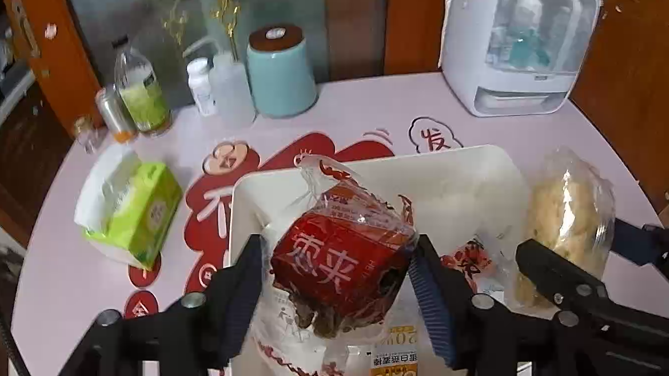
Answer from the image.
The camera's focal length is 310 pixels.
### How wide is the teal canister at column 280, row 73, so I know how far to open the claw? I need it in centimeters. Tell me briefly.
9.7 cm, roughly.

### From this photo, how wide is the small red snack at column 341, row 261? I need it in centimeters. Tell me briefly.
4.3 cm or so.

